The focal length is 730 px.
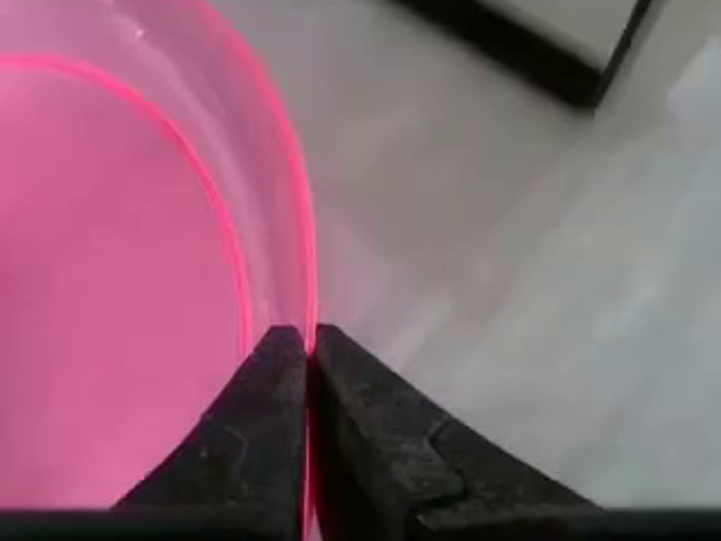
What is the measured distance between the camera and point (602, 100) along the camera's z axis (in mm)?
153

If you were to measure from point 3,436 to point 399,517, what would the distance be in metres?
0.11

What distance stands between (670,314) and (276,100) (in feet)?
0.28

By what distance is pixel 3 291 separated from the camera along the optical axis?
5.90 inches

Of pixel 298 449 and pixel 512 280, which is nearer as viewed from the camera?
pixel 298 449

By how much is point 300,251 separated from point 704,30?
92mm

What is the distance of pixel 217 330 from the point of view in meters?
0.15

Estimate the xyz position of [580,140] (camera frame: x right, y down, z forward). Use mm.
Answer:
(42, -26, 151)

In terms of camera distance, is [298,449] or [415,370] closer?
[298,449]

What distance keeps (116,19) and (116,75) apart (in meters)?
0.01

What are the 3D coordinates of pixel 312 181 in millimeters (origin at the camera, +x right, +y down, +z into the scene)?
(-11, -19, 152)

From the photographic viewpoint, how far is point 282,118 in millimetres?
152

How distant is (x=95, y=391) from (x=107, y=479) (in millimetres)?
18

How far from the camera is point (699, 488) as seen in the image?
0.13 metres

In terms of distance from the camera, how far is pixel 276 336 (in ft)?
0.34

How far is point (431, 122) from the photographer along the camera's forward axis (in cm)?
15.5

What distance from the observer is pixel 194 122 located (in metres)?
0.15

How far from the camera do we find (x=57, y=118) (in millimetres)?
158

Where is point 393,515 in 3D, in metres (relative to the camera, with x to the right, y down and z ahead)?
(0.003, 0.021, 0.066)

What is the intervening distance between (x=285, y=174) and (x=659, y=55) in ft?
0.26
